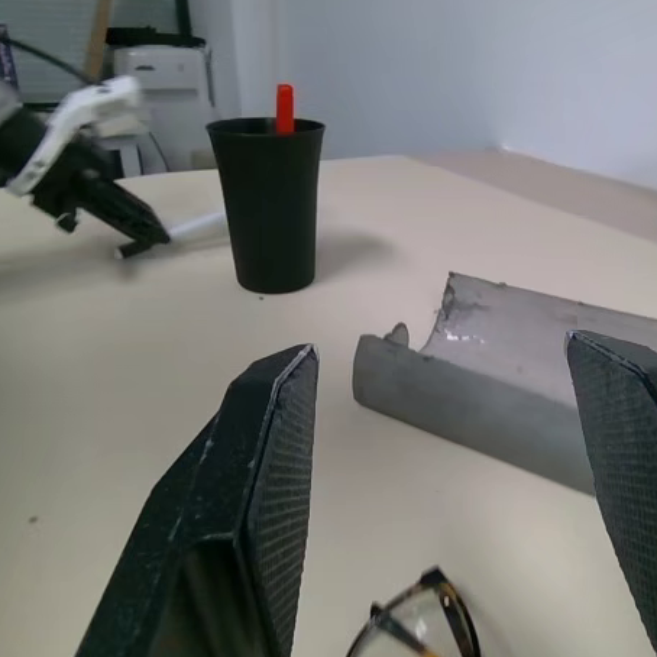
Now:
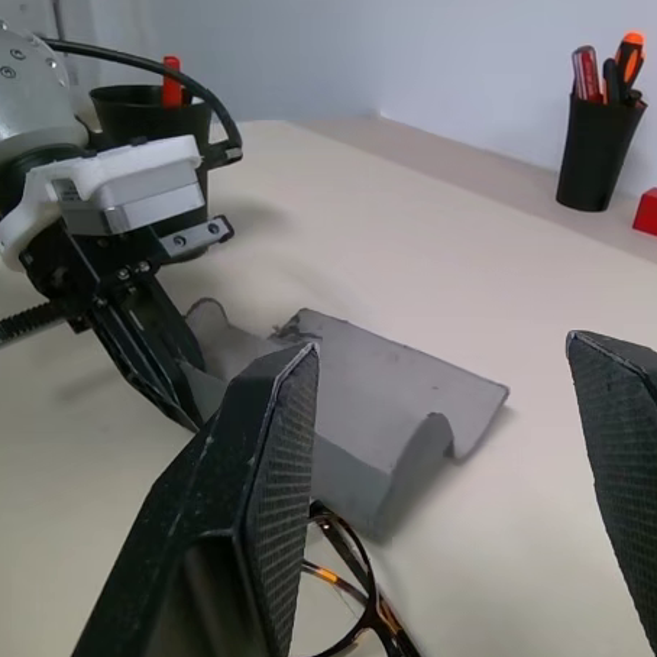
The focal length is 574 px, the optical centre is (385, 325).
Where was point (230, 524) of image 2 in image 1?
on the gripper
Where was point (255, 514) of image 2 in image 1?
on the gripper
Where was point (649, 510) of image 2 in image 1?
on the gripper
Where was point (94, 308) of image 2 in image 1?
moved
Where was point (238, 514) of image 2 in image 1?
on the gripper
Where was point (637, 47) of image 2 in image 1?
out of view
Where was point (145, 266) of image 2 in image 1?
moved
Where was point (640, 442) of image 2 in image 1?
on the gripper
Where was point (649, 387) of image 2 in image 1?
on the gripper
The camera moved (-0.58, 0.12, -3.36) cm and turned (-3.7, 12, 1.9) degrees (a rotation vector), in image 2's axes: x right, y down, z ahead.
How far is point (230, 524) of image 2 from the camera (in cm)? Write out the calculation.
Match in image 1: it moves with the camera, so can't triangulate
Depth by eye ≈ 6.0 cm
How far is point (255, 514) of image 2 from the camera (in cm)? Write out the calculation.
Match in image 1: it moves with the camera, so can't triangulate
Depth by eye ≈ 6.4 cm
